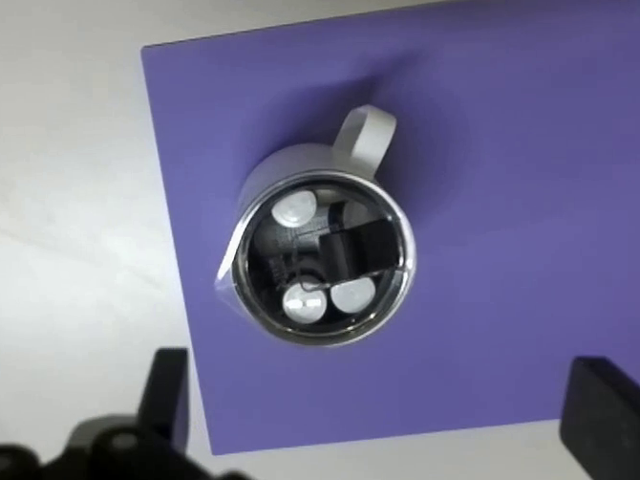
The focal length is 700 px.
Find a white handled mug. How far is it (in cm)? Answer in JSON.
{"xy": [315, 195], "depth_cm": 32.3}
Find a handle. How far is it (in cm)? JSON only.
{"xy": [366, 133], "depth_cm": 32.8}
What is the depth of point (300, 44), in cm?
38.1
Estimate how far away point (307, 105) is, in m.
0.392
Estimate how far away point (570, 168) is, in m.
0.400
